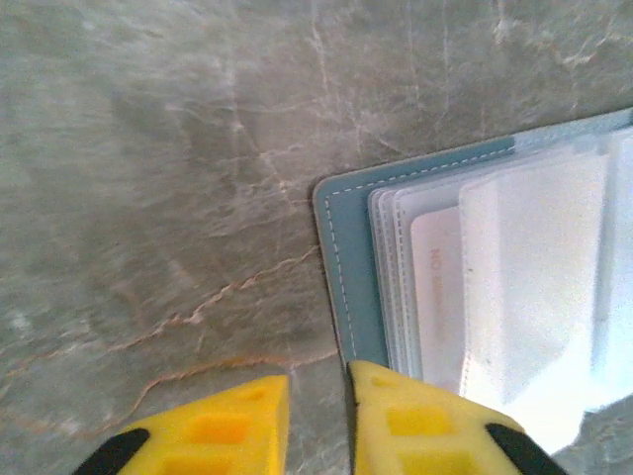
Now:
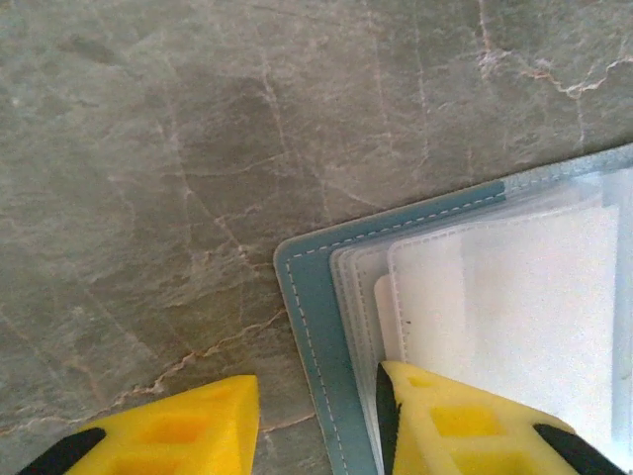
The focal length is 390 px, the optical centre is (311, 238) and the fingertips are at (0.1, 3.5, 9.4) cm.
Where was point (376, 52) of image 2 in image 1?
[409, 11]
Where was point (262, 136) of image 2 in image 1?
[308, 79]
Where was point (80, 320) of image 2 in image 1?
[129, 244]
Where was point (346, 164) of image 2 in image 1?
[379, 112]
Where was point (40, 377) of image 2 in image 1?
[85, 301]
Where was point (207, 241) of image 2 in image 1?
[252, 175]
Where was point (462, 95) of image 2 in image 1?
[479, 57]
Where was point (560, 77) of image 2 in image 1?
[559, 48]
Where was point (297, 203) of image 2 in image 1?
[334, 144]
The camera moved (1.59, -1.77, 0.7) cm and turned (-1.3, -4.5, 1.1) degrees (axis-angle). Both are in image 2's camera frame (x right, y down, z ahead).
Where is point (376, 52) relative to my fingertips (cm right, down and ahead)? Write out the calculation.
In image 1: (409, 11)
Lens distortion: small
With the camera's turn undone = (409, 11) rotated by (1.3, 4.5, -1.1) degrees = (439, -9)
Shift in x = 439 − 376 = 63 px
Pixels from centre = 439 − 311 = 128 px
Depth = (focal length × move right − pixels from centre × move ahead) / shift = (390 × 1.59 − 128 × 0.7) / 63 = (620.1 − 89.6) / 63 = 530.5 / 63 = 8.4 cm
Right of the camera = (x − centre x) × depth / focal length = (376 − 311) × 8.4 / 390 = 1.4 cm
Down from the camera = (y − centre y) × depth / focal length = (52 − 238) × 8.4 / 390 = -4.0 cm
From the fingertips = (right, down, depth) − fingertips = (1.4, -4.0, 8.4) − (0.1, 3.5, 9.4) = (1.3, -7.5, -1.0) cm
Between the fingers? no
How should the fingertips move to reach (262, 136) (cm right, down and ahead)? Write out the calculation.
In image 1: (308, 79)
Lens distortion: small
With the camera's turn undone = (308, 79) rotated by (1.3, 4.5, -1.1) degrees = (336, 68)
Shift in x = 336 − 262 = 74 px
Pixels from centre = 336 − 311 = 25 px
Depth = (focal length × move right − pixels from centre × move ahead) / shift = (390 × 1.59 − 25 × 0.7) / 74 = (620.1 − 17.5) / 74 = 602.6 / 74 = 8.1 cm
Right of the camera = (x − centre x) × depth / focal length = (262 − 311) × 8.1 / 390 = -1.0 cm
Down from the camera = (y − centre y) × depth / focal length = (136 − 238) × 8.1 / 390 = -2.1 cm
From the fingertips = (right, down, depth) − fingertips = (-1.0, -2.1, 8.1) − (0.1, 3.5, 9.4) = (-1.1, -5.6, -1.3) cm
Between the fingers? no
